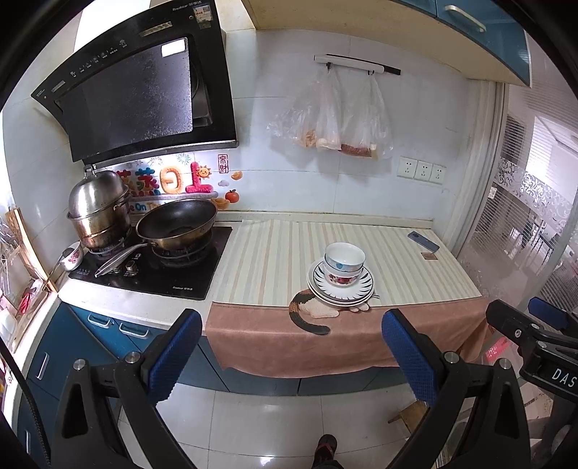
[request] the depth at pixel (194, 407) (m)?
[reply] 0.899
[request] So how far is pixel (421, 280) from pixel (350, 429) (m)?
[reply] 0.888
[request] Pixel (277, 292) — depth (m)?
[reply] 0.642
